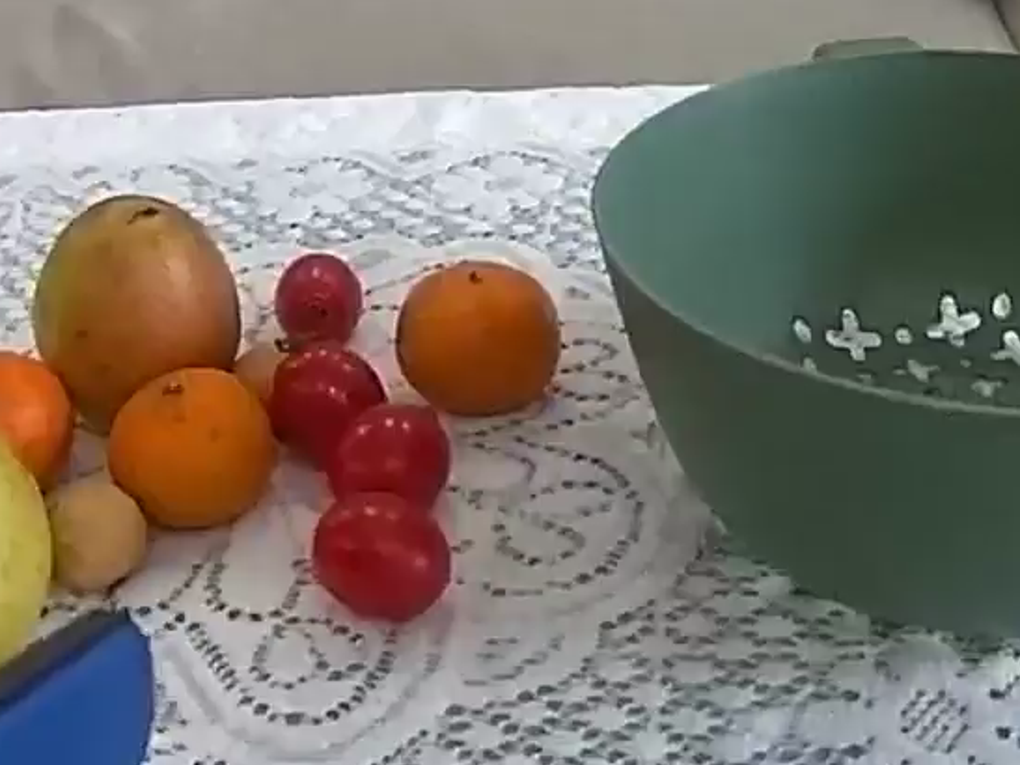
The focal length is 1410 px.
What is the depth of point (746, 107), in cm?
39.0
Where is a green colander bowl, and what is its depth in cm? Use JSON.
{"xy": [1002, 347], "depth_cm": 41.1}
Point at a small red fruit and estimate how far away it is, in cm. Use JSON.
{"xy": [319, 390], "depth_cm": 36.8}
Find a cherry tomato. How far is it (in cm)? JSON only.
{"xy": [381, 558], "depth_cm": 31.2}
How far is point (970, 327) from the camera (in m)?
0.416
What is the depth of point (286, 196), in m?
0.547
